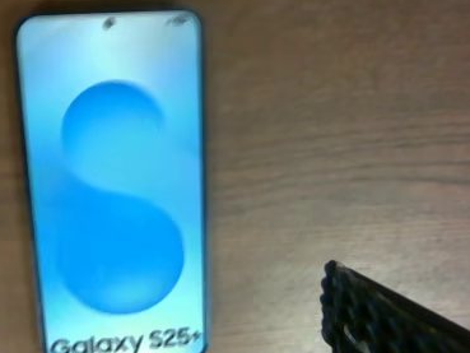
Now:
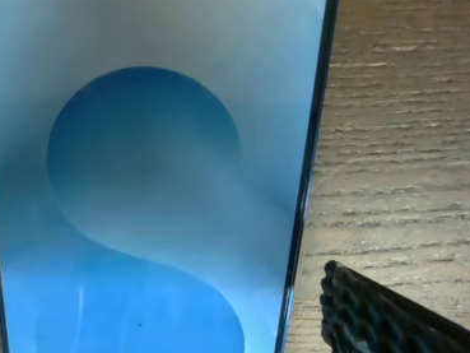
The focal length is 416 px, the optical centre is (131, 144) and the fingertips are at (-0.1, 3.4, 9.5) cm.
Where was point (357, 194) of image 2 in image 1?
[239, 147]
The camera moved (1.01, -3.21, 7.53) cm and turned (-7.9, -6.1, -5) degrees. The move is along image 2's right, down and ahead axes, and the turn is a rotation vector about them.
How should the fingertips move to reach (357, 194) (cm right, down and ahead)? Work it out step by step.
Same point in image 1: (239, 147)
Lens distortion: small
Without the rotation = (239, 147) rotated by (7.9, 6.1, 5) degrees = (291, 100)
Disparity in y = 100 - 194 = -94 px
Pixels from centre = 100 - 144 = -44 px
Depth = (focal length * move down - pixels from centre * move ahead) / disparity = (416 * (-3.21) - (-44) * 7.53) / (-94) = (-1335.36 - (-331.32)) / (-94) = -1004.04 / (-94) = 10.7 cm
Right of the camera = (x - centre x) * depth / focal length = (357 - 131) * 10.7 / 416 = 5.8 cm
Down from the camera = (y - centre y) * depth / focal length = (194 - 144) * 10.7 / 416 = 1.3 cm
Offset = (right, down, depth) - fingertips = (5.8, 1.3, 10.7) - (-0.1, 3.4, 9.5) = (5.9, -2.1, 1.2) cm
Would closing now pinch that exact spot? no
